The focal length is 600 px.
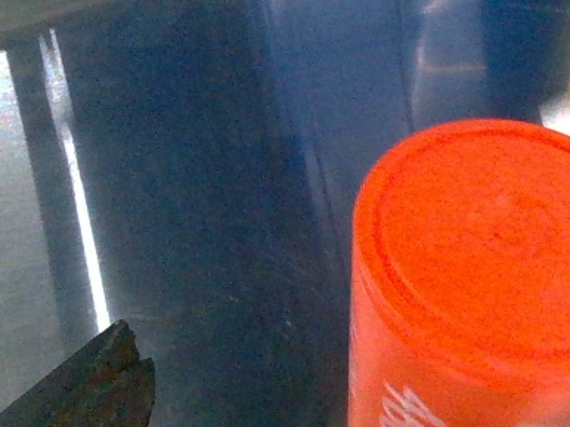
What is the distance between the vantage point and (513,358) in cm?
7.0

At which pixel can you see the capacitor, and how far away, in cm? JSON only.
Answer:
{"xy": [507, 311], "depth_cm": 7.5}

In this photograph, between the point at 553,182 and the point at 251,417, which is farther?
the point at 251,417

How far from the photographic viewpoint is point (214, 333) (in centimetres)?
17.6

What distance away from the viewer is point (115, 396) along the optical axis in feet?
0.289

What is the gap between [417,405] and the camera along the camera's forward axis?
0.085 meters

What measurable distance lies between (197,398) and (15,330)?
0.062 m

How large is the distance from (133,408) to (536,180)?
0.232 ft

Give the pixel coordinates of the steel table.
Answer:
[198,141]

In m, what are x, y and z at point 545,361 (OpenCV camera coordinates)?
(0.032, 0.018, 0.069)

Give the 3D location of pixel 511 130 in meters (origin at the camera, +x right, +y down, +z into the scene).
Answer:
(0.037, -0.014, 0.094)

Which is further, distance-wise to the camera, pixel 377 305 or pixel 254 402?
pixel 254 402

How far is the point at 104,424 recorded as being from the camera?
0.085m

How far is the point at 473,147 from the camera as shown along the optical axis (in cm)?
9.3

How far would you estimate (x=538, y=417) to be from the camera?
7.8 centimetres

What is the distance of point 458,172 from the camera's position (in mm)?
90

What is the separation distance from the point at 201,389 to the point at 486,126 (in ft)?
0.353

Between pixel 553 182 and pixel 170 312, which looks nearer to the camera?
pixel 553 182
